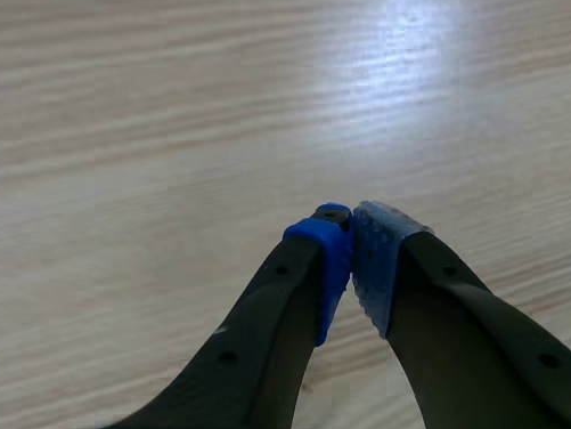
Depth to the point at (423,354), please.
[A] 0.092m
[B] 0.155m
=> A
Depth to the point at (423,114), please.
[A] 0.161m
[B] 0.275m
[C] 0.469m
=> A
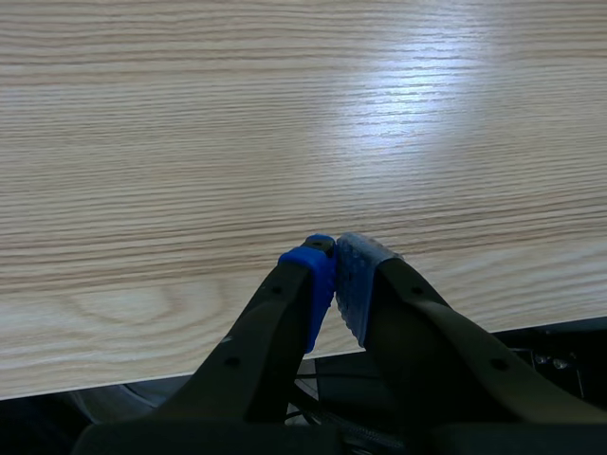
Depth to the point at (582,241), please.
[A] 0.077m
[B] 0.167m
=> B
Depth to the point at (115,343), please.
[A] 0.074m
[B] 0.040m
[C] 0.139m
=> C
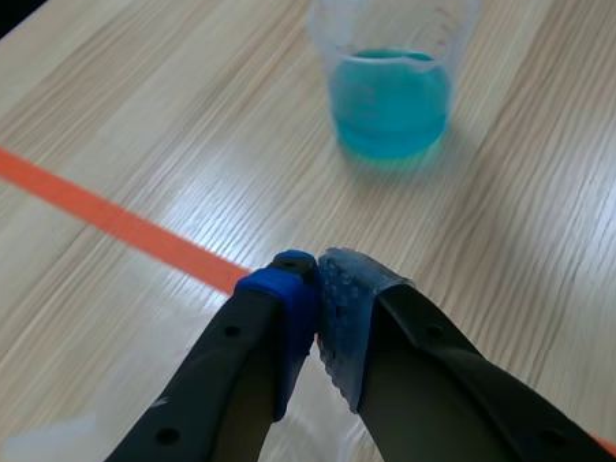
Depth to the point at (420,335), please.
[A] 0.012m
[B] 0.090m
[C] 0.023m
[D] 0.046m
=> B
Depth to the point at (455,149), please.
[A] 1.491m
[B] 0.575m
[C] 0.357m
[D] 0.926m
=> C
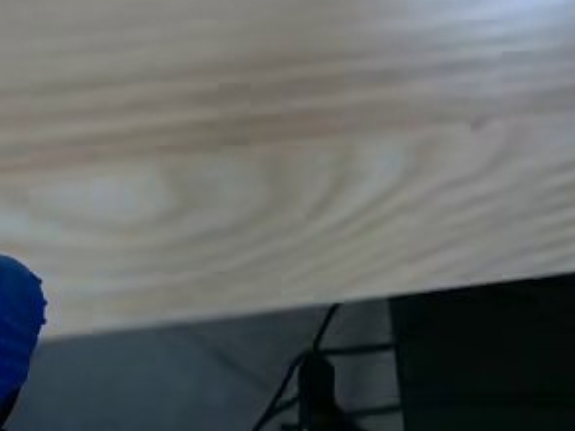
Depth to the point at (12,201), please.
[A] 0.303m
[B] 0.096m
[C] 0.170m
=> C
Depth to the point at (296,109), please.
[A] 0.114m
[B] 0.174m
=> B
